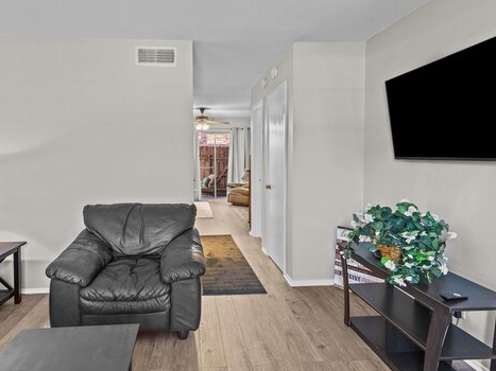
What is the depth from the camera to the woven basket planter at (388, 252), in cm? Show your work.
Opposite edges: (377, 247), (401, 254)
Physical size across the view ≈ 15.3 cm
Size in pixels = sqrt((401 - 377)^2 + (254 - 247)^2) = 25 px
Focal length ≈ 330 px
Depth = focal length * physical size / size in pixels = 330 * 15.3 / 25 = 202.0 cm
